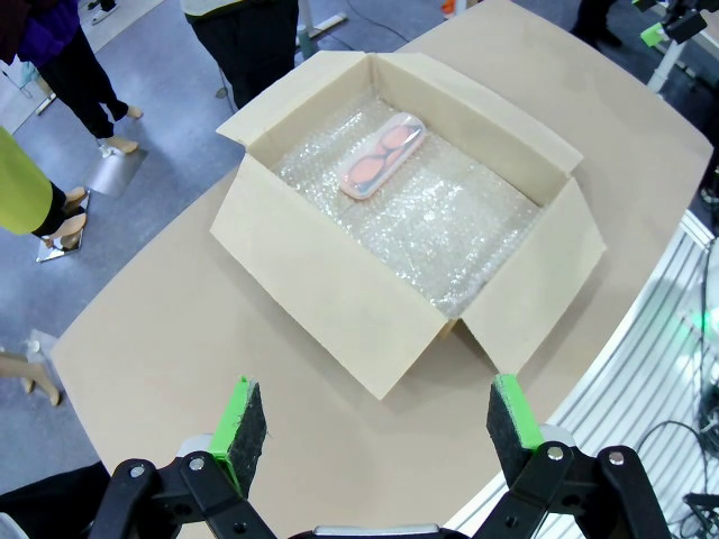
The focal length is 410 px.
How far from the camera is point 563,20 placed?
1.910 m

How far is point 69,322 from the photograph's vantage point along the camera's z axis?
1547 mm

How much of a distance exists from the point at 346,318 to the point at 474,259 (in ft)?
0.643

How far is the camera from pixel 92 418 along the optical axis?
508 millimetres

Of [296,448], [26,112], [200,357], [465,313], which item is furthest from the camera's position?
[26,112]

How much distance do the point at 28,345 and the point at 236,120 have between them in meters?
1.735

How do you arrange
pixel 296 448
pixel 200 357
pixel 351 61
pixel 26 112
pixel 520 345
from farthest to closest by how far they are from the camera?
pixel 26 112
pixel 351 61
pixel 200 357
pixel 296 448
pixel 520 345

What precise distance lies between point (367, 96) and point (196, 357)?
1.595 feet

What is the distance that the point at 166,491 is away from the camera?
0.278 ft

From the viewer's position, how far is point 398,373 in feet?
1.460

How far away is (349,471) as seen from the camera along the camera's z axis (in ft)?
1.519

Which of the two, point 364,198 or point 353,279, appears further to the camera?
point 364,198

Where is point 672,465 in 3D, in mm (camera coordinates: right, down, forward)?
(576, 349, 528)

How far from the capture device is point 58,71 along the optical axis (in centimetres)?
122.2

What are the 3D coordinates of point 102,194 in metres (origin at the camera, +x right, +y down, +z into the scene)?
(-1.322, -0.418, 1.785)

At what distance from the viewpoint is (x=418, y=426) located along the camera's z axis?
47.6 centimetres

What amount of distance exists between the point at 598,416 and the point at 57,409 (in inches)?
78.14

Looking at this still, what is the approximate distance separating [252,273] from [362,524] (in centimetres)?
35.5

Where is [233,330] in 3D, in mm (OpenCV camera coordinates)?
(-173, 75, 539)

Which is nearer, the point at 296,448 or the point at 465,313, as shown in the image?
the point at 465,313

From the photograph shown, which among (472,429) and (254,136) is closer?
(472,429)

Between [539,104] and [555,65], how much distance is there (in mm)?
134

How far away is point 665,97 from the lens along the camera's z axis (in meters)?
1.711
